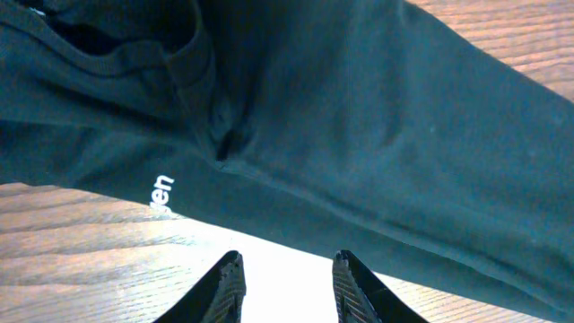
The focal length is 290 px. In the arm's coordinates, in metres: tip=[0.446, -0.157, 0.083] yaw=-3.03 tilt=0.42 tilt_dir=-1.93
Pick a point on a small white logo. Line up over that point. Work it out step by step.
Small white logo: pixel (160, 196)
Going straight down, the gripper lands at: (259, 204)
Gap right in the picture: about -0.058 m
Gap up in the picture: about 0.006 m
Picture right, in the arm's axes = (cos(yaw), sin(yaw)) = (cos(-3.03), sin(-3.03)) = (-0.994, -0.111)
Picture up, in the arm's axes = (-sin(yaw), cos(yaw)) = (0.111, -0.994)
Move = gap right * picture right + gap up * picture up = -0.058 * (-0.994, -0.111) + 0.006 * (0.111, -0.994) = (0.058, 0.000) m
Target = tip + move = (0.446, -0.157) + (0.058, 0.000) = (0.504, -0.157) m
Distance to move = sqrt(0.058^2 + 0.000^2) = 0.058 m
Already lined up (within 0.02 m)? 0.058 >= 0.02, so no
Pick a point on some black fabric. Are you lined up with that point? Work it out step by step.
Black fabric: pixel (324, 129)
Going straight down, the gripper lands at: (259, 204)
Gap right in the picture: about 0.039 m
Gap up in the picture: about 0.047 m
Picture right, in the arm's axes = (cos(yaw), sin(yaw)) = (cos(-3.03), sin(-3.03)) = (-0.994, -0.111)
Picture up, in the arm's axes = (-sin(yaw), cos(yaw)) = (0.111, -0.994)
Move = gap right * picture right + gap up * picture up = 0.039 * (-0.994, -0.111) + 0.047 * (0.111, -0.994) = (-0.034, -0.051) m
Target = tip + move = (0.446, -0.157) + (-0.034, -0.051) = (0.412, -0.208) m
Distance to move = sqrt((-0.034)^2 + (-0.051)^2) = 0.061 m
Lined up (within 0.02 m)? 0.061 >= 0.02, so no
